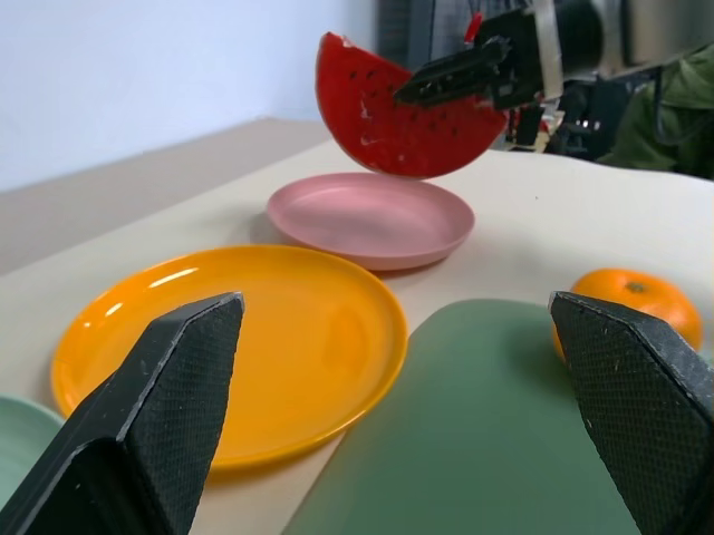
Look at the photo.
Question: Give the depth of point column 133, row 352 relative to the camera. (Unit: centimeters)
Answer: 6.9

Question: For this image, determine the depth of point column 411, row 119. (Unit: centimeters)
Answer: 32.1

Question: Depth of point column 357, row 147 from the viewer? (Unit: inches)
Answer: 13.1

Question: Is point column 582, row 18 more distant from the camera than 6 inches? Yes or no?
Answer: Yes

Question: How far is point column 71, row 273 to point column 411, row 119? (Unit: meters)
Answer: 0.287

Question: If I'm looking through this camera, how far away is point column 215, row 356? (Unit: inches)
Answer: 3.3

